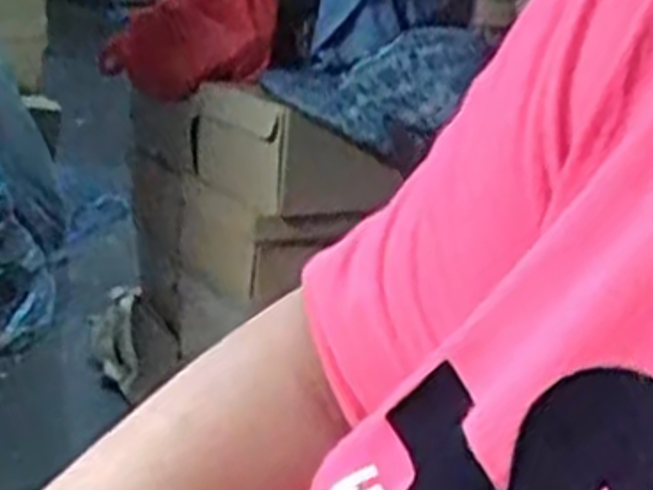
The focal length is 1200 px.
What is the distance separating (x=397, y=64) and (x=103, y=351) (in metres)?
0.799

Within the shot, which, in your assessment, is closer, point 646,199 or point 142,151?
point 646,199

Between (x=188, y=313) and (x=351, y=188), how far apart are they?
28.7 centimetres

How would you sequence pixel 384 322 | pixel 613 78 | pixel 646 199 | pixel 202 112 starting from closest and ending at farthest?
pixel 646 199, pixel 613 78, pixel 384 322, pixel 202 112

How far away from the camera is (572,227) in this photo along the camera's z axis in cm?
22.9

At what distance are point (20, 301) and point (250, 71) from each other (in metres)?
0.715

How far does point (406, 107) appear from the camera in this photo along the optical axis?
43.08 inches

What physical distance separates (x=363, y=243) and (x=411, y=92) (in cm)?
75.4

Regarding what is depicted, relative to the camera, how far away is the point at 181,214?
132.3 cm

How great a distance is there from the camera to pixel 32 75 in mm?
2155

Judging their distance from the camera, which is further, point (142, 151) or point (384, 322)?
point (142, 151)

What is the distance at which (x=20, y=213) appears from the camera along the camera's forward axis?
1813 millimetres

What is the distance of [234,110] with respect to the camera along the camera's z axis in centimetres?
116.2

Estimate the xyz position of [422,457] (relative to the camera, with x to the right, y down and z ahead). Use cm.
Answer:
(1.8, 4.0, 22.8)

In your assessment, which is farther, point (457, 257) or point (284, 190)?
point (284, 190)

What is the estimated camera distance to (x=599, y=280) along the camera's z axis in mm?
214

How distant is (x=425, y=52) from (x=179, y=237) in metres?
0.377

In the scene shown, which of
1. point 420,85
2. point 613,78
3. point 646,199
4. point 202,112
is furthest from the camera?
point 202,112

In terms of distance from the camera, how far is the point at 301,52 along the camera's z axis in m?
1.217

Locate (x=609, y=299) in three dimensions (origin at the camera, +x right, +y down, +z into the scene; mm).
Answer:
(48, 9, 209)

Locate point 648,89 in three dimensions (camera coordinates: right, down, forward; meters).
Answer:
(0.060, -0.029, 0.231)

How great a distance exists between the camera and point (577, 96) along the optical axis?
0.250 meters

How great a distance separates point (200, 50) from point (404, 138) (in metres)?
0.253
